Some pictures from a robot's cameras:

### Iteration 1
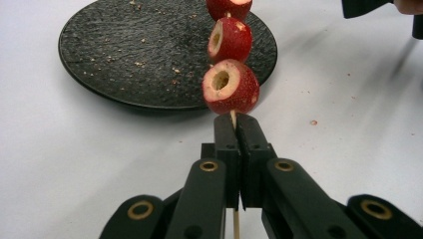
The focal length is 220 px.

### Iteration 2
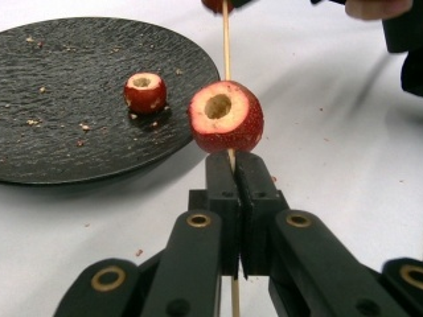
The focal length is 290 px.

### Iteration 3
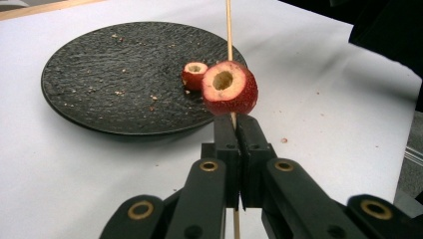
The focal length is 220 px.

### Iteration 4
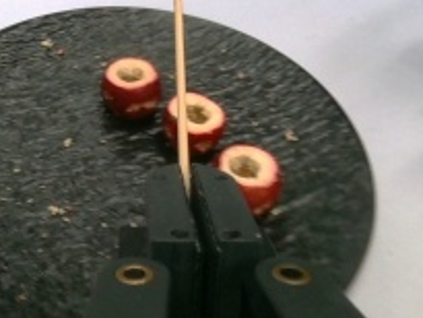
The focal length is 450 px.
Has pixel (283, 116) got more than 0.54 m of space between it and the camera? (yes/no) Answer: No.
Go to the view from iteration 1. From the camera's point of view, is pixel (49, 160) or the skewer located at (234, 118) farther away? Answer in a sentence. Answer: Of the skewer located at (234, 118) and pixel (49, 160), the one with the larger depth is pixel (49, 160).
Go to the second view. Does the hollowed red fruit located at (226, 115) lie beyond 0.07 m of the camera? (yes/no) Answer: Yes.
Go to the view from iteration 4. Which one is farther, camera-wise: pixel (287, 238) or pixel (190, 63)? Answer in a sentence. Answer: Ranking pixel (287, 238) and pixel (190, 63) by depth, the farther comes out as pixel (190, 63).
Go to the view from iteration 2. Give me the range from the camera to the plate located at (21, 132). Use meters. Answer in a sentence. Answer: The camera's distance to the plate located at (21, 132) comes out to 0.184 m.
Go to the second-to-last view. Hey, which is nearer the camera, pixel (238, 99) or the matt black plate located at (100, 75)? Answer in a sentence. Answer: For pixel (238, 99) versus the matt black plate located at (100, 75), closer to the camera is pixel (238, 99).
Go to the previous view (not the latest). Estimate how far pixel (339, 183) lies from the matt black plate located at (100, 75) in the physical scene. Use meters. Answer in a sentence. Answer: The distance of the matt black plate located at (100, 75) from pixel (339, 183) is about 0.251 m.
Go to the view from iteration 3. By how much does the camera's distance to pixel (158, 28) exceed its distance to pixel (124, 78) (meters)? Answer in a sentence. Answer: The difference in camera distance, pixel (158, 28) minus pixel (124, 78), is 0.068 m.
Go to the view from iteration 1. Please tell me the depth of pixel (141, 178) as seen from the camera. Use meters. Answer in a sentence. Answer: Relative to the camera, pixel (141, 178) sits at a depth of 0.146 m.
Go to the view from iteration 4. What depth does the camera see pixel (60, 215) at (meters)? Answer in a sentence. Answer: The camera's distance to pixel (60, 215) comes out to 0.176 m.
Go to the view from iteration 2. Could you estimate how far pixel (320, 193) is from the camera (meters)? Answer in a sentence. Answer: Seen from the camera, pixel (320, 193) lies at a depth of 0.191 m.
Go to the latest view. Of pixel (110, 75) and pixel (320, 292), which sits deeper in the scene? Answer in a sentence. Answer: As for pixel (110, 75) and pixel (320, 292), the farther away is pixel (110, 75).
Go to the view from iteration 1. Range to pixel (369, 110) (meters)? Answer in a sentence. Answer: The range from the camera to pixel (369, 110) is 0.211 m.
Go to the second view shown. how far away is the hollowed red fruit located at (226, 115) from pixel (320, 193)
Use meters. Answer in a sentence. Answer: As the crow flies, pixel (320, 193) to the hollowed red fruit located at (226, 115) is 0.123 m.
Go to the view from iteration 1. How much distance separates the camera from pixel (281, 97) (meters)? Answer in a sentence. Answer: Measured from the camera, pixel (281, 97) is 0.210 m away.
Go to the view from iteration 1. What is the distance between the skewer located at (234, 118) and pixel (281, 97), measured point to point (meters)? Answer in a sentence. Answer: A string stretched from the skewer located at (234, 118) to pixel (281, 97) would measure 0.128 m.
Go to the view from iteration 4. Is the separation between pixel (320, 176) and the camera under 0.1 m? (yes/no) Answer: No.
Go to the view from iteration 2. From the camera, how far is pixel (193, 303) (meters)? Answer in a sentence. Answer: The z-distance from the camera to pixel (193, 303) is 0.048 m.
